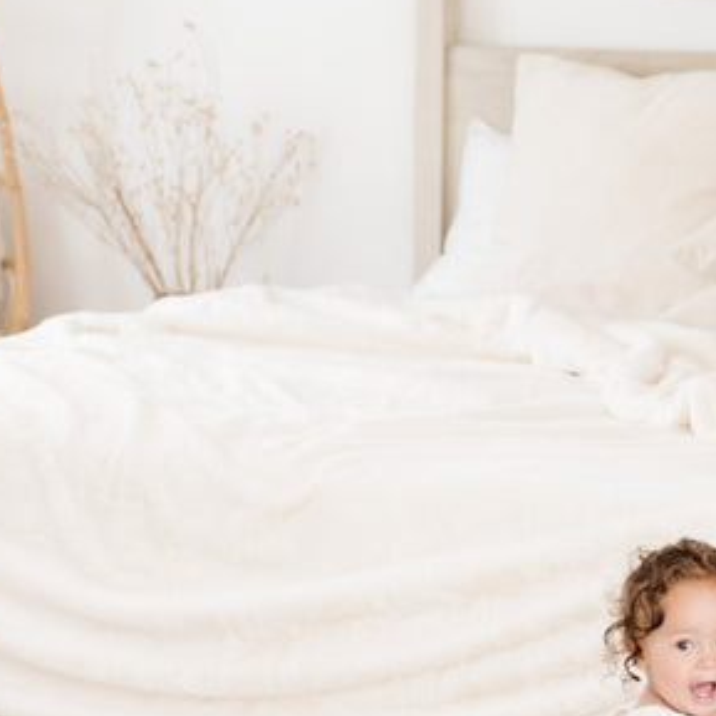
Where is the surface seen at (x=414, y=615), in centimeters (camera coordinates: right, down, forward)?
(6, 27, 270)

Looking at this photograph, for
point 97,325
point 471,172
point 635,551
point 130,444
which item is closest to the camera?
point 635,551

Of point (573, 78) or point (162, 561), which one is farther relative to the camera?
point (573, 78)

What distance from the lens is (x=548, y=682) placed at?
2.60m

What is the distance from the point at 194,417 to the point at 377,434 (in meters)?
0.24

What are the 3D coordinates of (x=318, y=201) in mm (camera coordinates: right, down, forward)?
(-74, -293, 4861)

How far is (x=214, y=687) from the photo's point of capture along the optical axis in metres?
2.82

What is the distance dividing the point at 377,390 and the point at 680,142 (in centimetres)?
106

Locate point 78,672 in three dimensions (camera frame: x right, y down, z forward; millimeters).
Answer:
(-318, 357, 2916)

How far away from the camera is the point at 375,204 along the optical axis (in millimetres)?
4799

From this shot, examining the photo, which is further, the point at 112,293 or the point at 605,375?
the point at 112,293

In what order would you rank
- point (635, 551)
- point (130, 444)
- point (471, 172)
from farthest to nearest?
1. point (471, 172)
2. point (130, 444)
3. point (635, 551)

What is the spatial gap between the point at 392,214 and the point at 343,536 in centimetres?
207

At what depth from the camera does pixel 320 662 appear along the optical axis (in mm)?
2742

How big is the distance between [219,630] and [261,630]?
2.1 inches

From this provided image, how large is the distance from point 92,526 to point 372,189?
196 cm

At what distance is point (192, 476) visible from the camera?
288 cm

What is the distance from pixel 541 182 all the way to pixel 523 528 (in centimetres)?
158

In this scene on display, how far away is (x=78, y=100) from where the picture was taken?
5.11 metres

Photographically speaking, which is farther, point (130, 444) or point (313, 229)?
point (313, 229)

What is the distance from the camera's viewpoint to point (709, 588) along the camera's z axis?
85.4 inches

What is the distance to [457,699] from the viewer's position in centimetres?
267

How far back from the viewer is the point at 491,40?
183 inches
